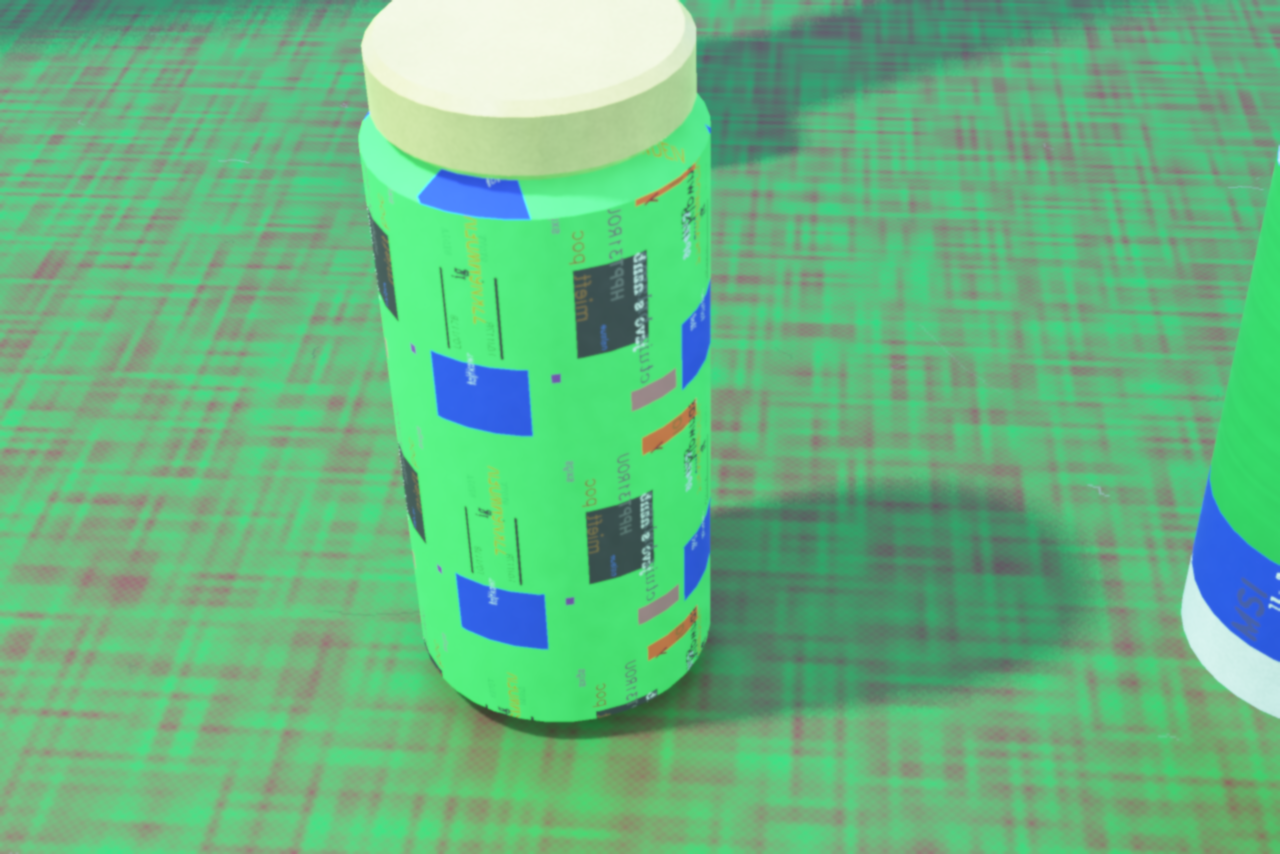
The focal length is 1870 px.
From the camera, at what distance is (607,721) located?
15.67 inches

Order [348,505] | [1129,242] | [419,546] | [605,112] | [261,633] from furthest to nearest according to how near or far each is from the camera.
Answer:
[1129,242]
[348,505]
[261,633]
[419,546]
[605,112]

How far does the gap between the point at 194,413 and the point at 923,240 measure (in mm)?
213

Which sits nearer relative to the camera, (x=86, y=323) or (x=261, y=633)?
(x=261, y=633)

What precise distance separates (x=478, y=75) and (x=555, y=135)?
18 mm

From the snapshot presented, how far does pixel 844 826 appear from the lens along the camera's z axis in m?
0.374

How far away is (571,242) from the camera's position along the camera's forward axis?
0.318 m

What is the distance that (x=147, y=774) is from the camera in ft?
1.277

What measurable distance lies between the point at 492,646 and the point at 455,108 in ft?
0.399

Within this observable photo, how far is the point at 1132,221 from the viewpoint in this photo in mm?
549

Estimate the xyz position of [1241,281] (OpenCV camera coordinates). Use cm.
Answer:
(16.8, -4.1, 52.4)

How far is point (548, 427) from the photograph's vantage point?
34.2cm

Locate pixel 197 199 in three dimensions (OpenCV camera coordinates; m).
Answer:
(-0.135, -0.069, 0.571)

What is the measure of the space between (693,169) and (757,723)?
12.9 cm

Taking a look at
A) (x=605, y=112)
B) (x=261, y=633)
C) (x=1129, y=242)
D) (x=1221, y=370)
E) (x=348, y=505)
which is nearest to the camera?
(x=605, y=112)

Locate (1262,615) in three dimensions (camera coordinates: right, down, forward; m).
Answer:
(0.128, 0.039, 0.384)

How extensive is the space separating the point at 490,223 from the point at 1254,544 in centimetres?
17.2

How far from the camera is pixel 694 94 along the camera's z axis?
33.0 cm

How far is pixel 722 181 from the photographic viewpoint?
0.573 m

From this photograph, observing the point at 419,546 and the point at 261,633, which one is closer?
the point at 419,546

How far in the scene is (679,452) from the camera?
362 mm

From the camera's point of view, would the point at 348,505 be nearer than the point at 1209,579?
No

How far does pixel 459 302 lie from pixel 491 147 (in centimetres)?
3.2
